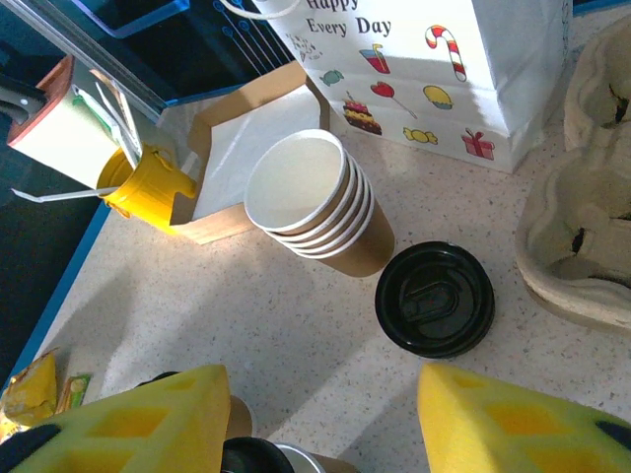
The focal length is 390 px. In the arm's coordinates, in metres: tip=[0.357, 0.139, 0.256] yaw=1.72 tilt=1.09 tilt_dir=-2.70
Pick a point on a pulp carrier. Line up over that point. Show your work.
Pulp carrier: pixel (592, 197)
Where the gripper would land: (488, 443)
Offset right in the image ≈ 0.105 m
Offset up in the image ≈ 0.134 m
Image right, in the arm's axes = (cos(yaw), sin(yaw)) = (cos(1.72), sin(1.72)) = (-0.149, 0.989)
Image up, in the arm's axes = (-sin(yaw), cos(yaw)) = (-0.989, -0.149)
Move = offset right × image right + offset up × image up = 0.105 × (-0.149, 0.989) + 0.134 × (-0.989, -0.149) = (-0.148, 0.084) m
New position = tip + move = (0.357, 0.139) + (-0.148, 0.084) = (0.209, 0.223) m
Length of the move = √((-0.148)² + 0.084²) = 0.170 m
Lined up to begin with (within 0.02 m)? 0.170 ≥ 0.02, so no
